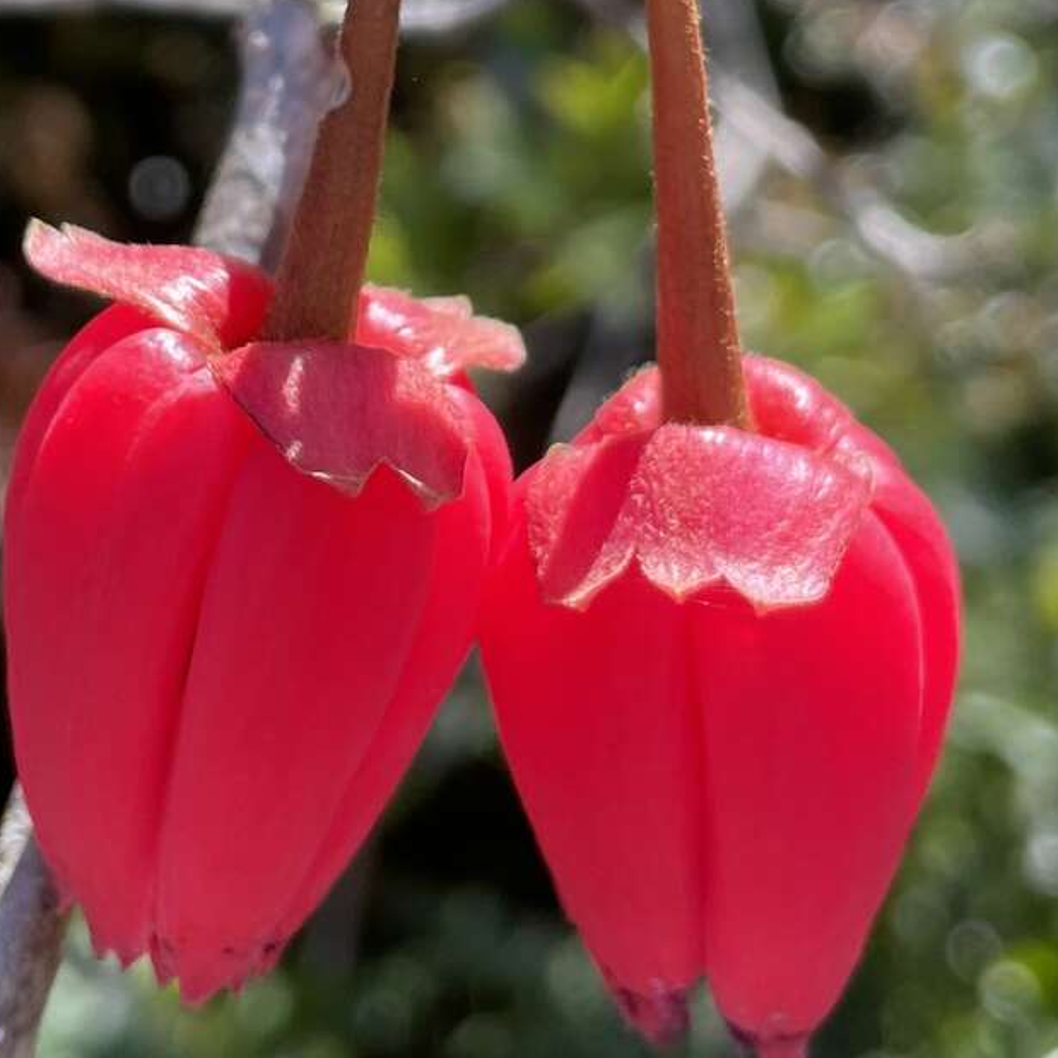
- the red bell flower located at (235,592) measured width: 0.7 in
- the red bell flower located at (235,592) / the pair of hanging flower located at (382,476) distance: 0.3 in
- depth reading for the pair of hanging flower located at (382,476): 4.9 in
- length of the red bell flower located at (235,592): 1.0 in
